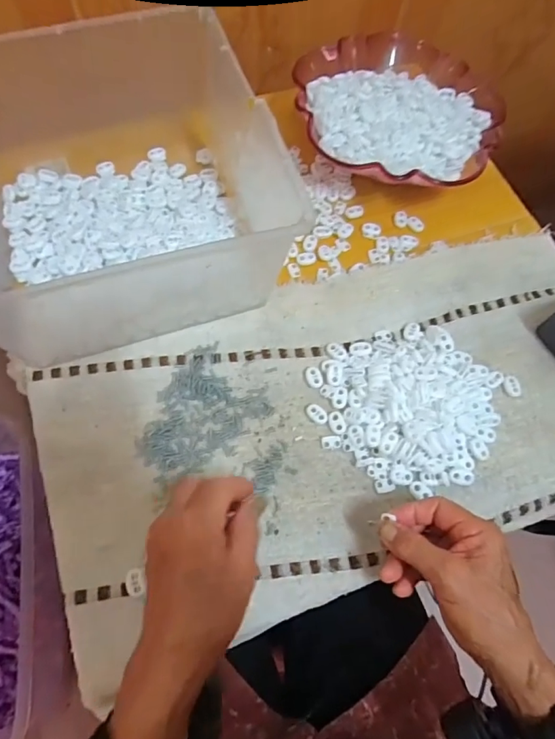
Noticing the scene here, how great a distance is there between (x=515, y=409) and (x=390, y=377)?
0.432ft

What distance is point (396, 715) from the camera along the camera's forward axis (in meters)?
0.405

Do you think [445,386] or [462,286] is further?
[462,286]

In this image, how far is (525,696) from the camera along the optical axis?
308 millimetres

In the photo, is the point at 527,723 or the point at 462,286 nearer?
the point at 527,723

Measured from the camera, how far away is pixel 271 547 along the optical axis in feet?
1.327

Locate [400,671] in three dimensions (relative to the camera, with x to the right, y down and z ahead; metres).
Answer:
(0.112, 0.274, 0.420)

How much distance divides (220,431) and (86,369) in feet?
0.487

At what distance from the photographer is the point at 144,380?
45.6 cm

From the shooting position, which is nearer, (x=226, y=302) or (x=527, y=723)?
(x=527, y=723)

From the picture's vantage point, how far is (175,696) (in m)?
0.256

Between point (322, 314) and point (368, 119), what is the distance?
0.246 m

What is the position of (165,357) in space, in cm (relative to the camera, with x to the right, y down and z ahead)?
(-11.3, -1.2, 46.8)

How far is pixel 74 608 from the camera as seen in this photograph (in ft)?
1.238

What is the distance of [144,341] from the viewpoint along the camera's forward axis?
47.6cm

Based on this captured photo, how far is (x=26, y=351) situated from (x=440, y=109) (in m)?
0.544

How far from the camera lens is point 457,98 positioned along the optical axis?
57.8 centimetres

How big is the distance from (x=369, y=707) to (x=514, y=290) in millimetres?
441

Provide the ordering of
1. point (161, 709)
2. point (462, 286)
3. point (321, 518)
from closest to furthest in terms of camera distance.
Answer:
1. point (161, 709)
2. point (321, 518)
3. point (462, 286)

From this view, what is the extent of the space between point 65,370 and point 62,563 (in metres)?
0.178

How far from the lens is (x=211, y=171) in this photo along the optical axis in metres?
0.560

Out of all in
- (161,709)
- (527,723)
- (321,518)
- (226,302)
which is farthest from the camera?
(226,302)

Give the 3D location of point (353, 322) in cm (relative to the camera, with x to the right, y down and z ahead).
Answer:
(8.0, -5.0, 49.1)
